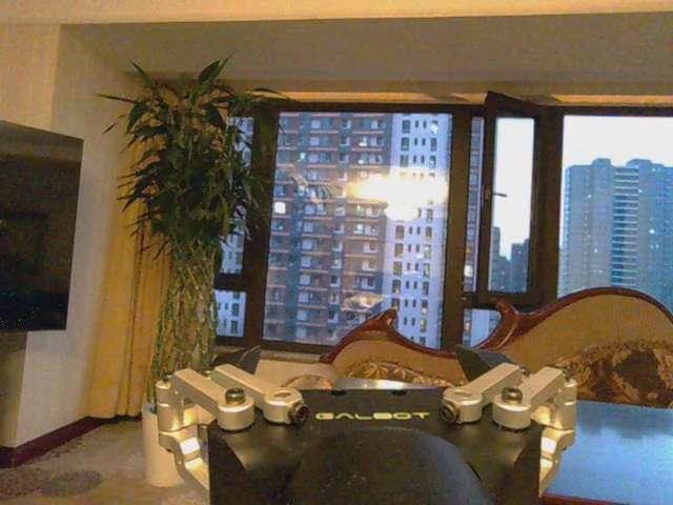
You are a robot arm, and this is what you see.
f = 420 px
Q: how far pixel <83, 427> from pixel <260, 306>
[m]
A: 1.115 m
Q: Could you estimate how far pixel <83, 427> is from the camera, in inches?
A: 84.4 in
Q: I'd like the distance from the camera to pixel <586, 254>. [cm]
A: 251.5 cm
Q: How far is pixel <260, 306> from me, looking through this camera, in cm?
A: 262.6 cm
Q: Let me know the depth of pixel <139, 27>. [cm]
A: 177.6 cm
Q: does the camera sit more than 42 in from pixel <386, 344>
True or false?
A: true
